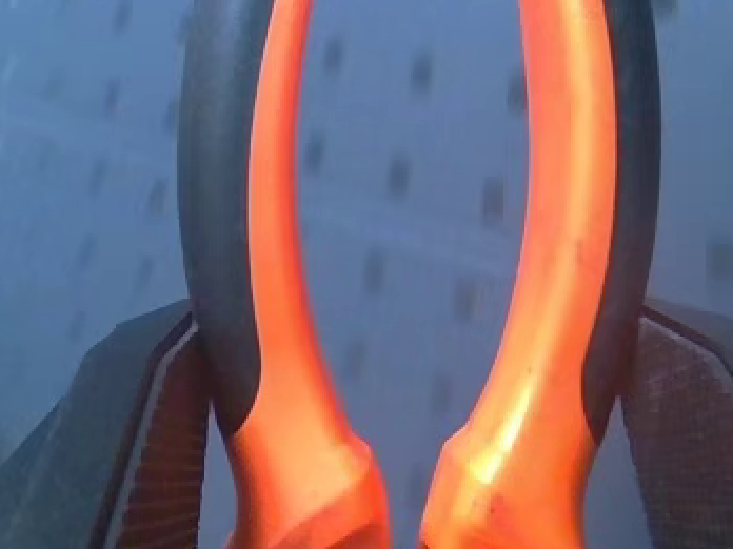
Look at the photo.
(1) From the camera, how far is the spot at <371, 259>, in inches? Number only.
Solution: 7.5
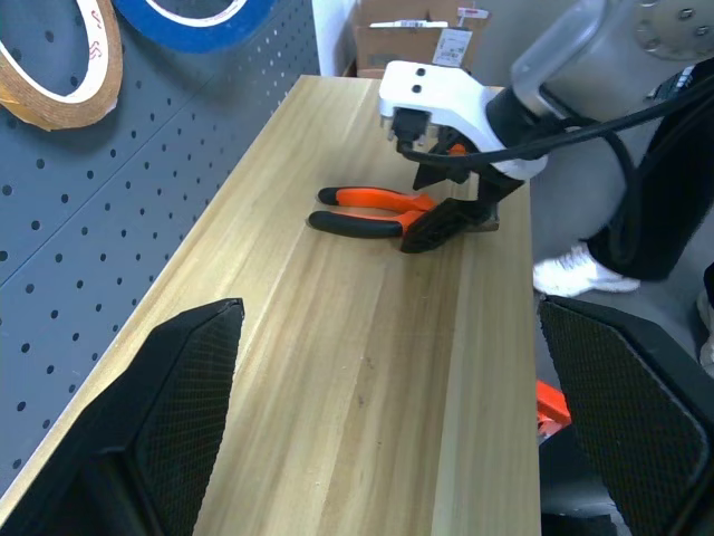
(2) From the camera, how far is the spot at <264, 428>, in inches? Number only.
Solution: 10.9
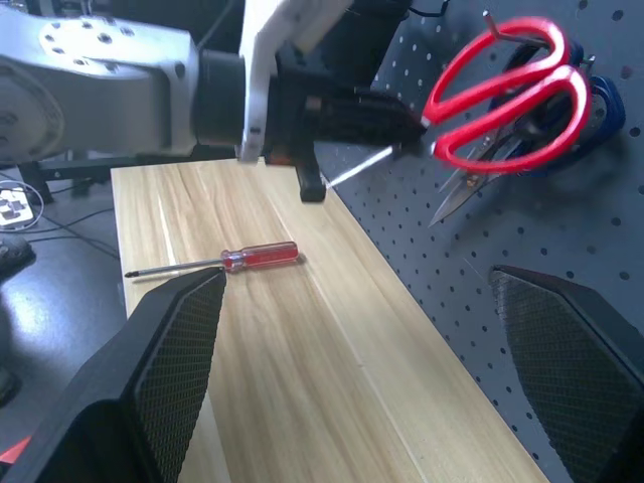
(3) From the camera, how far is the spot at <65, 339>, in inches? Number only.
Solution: 39.7
